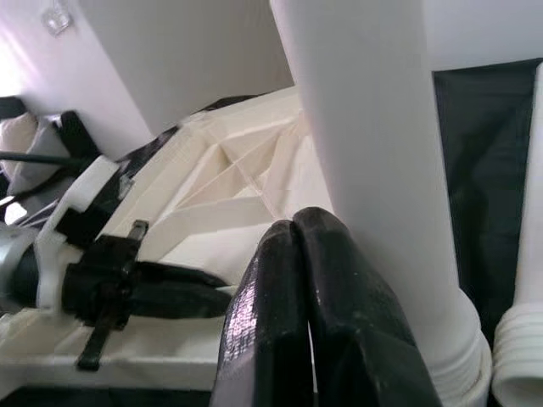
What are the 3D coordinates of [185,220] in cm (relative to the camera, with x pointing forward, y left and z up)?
(31.4, 8.0, -1.9)

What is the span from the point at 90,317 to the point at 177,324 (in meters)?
0.054

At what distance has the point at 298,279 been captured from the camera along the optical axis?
2.62 inches

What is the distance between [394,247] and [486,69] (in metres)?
0.449

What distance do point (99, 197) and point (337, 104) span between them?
17.8 cm

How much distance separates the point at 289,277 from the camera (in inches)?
2.60

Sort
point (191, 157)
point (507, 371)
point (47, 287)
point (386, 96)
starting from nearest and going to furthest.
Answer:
point (386, 96)
point (507, 371)
point (47, 287)
point (191, 157)

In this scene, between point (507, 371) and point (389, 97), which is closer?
point (389, 97)

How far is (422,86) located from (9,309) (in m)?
0.264

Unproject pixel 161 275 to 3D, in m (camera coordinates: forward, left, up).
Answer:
(0.244, 0.079, -0.055)

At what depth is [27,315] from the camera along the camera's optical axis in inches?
8.84

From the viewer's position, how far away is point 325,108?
0.082 meters

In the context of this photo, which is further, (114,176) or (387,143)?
(114,176)

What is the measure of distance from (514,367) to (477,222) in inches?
6.15

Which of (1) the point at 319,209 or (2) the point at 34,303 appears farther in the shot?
(2) the point at 34,303

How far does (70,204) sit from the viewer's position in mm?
201

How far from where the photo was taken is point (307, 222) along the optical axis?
80 millimetres

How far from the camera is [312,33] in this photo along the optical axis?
75 millimetres

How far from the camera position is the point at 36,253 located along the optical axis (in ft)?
0.669

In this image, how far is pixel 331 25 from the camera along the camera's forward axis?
2.86 inches

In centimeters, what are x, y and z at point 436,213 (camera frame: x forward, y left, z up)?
(9.3, -4.4, -0.4)

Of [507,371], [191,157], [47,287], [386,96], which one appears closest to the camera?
[386,96]

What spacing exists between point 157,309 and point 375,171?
0.189 metres
